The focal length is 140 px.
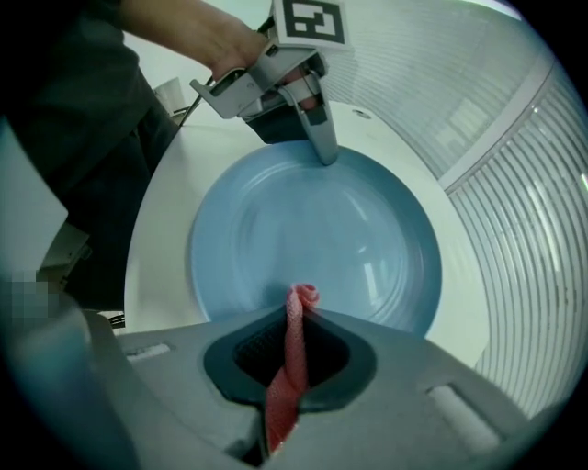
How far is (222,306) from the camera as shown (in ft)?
0.317

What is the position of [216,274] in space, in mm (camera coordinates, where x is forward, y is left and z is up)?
(106, 66, -34)

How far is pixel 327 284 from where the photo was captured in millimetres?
120

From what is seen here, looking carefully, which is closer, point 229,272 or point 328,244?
point 229,272

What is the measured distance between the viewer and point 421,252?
0.451ft

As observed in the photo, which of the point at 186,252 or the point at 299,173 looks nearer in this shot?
the point at 186,252

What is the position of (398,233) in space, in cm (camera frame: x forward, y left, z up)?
(15.2, -13.2, 0.1)

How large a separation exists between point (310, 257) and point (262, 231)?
0.170 feet

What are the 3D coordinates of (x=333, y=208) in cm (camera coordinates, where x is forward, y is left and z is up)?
(15.3, -4.4, 2.9)

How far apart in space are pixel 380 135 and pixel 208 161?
40.4cm

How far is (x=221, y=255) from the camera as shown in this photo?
114mm

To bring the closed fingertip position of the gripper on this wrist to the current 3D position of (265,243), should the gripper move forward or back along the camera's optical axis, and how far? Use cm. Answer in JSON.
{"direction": "forward", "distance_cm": 2.1}

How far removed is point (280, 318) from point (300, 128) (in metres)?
0.200

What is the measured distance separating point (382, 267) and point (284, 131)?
0.654 feet

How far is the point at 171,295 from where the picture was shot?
0.315 feet

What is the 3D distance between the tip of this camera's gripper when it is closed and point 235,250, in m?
0.062

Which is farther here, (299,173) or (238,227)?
(299,173)

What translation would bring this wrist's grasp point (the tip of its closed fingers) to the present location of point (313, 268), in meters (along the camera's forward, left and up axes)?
(0.018, -0.025, 0.022)

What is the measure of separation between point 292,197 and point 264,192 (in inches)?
1.25

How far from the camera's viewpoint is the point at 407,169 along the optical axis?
9.23 inches

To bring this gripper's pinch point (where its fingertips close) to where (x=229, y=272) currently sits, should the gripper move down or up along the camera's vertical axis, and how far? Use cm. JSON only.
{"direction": "up", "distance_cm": 2.1}

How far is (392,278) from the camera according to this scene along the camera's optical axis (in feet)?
0.421

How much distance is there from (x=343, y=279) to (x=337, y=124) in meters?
0.344

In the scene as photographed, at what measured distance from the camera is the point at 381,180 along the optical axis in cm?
16.7

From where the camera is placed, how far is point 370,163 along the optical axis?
0.165 metres
